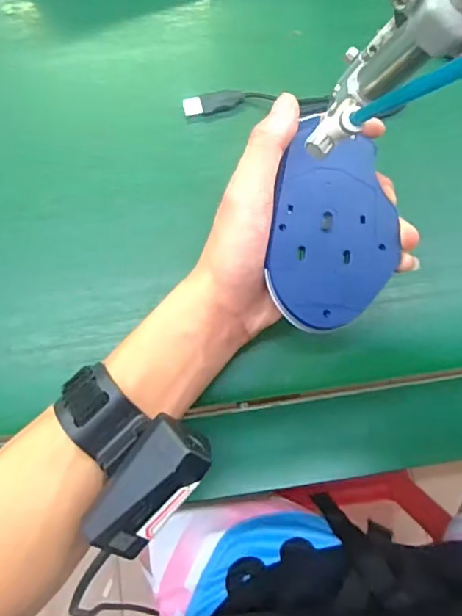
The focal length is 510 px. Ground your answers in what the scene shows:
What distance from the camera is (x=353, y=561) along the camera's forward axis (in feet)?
1.75

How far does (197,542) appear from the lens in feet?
1.70

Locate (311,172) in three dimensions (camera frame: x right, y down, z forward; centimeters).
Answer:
(4.4, -7.6, 27.5)

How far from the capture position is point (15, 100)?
0.38 meters

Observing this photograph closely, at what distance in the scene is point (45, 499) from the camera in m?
0.27

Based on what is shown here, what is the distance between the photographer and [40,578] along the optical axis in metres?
0.28

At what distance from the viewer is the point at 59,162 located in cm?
38.3

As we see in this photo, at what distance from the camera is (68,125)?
0.39 m

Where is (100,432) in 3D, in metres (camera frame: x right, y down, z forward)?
(-0.070, 0.065, 0.276)

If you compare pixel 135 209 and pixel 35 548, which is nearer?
pixel 35 548

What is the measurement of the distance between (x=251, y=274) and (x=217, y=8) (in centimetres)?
26.5

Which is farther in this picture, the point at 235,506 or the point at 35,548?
the point at 235,506

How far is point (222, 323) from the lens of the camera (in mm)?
293

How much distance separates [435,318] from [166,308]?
209 mm

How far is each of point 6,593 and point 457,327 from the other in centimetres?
32.9

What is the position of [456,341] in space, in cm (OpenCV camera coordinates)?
(16.4, 2.2, 38.4)

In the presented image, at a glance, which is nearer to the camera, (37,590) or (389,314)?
(37,590)

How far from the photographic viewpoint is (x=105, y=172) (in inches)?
15.12

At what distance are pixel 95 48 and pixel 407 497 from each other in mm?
816

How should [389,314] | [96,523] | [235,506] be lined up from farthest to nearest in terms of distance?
[235,506] > [389,314] > [96,523]

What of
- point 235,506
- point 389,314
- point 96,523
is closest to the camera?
point 96,523

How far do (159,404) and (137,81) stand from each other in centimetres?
26.0
